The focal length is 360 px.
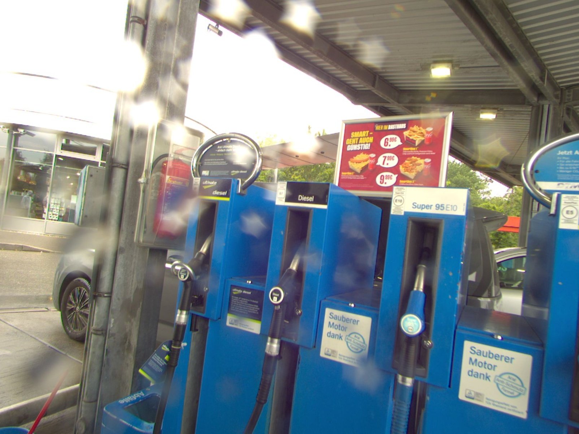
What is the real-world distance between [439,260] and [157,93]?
1.85 metres

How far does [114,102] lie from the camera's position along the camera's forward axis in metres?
2.14

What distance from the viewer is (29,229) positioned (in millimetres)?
12651

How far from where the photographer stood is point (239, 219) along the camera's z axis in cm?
135

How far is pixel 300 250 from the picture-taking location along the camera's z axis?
186cm

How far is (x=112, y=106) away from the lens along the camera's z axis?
2072mm

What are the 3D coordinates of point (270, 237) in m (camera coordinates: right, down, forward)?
(-0.09, 0.09, 1.65)

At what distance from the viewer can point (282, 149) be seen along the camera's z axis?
14021 mm

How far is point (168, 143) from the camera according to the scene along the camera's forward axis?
1.89 m

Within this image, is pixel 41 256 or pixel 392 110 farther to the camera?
pixel 41 256

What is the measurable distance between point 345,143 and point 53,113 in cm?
1447

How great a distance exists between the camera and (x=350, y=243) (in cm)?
133

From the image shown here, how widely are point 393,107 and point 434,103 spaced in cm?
15

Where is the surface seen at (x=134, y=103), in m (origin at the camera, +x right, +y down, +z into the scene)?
(-0.89, -0.62, 2.03)

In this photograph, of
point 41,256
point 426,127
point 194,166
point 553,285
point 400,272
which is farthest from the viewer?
point 41,256

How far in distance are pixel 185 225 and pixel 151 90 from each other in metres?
0.77

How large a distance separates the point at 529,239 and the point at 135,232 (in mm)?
1850

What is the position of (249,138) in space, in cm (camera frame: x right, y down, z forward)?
(-16, -30, 141)

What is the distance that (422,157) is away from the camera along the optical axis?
4.30 ft

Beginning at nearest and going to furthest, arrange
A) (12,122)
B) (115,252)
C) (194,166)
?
(194,166) < (115,252) < (12,122)

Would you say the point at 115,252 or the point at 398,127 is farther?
the point at 115,252

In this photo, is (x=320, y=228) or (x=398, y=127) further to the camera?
(x=398, y=127)

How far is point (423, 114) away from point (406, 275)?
1.20 metres
